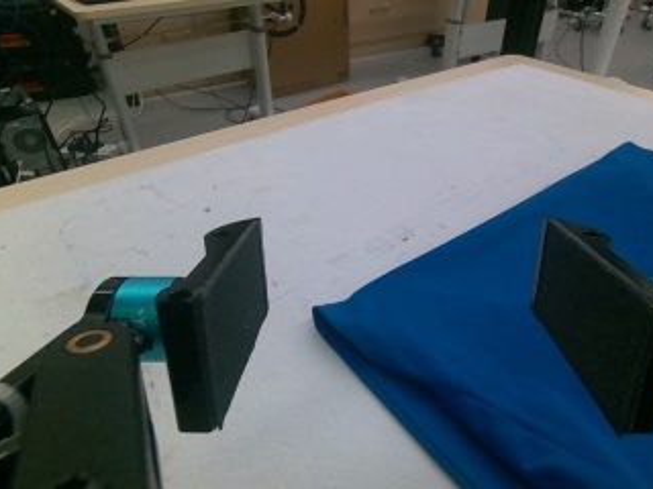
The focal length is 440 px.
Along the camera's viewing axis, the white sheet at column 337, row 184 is 365 mm out.
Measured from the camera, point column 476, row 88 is 540 mm away.
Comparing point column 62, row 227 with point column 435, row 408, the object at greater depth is point column 62, row 227.
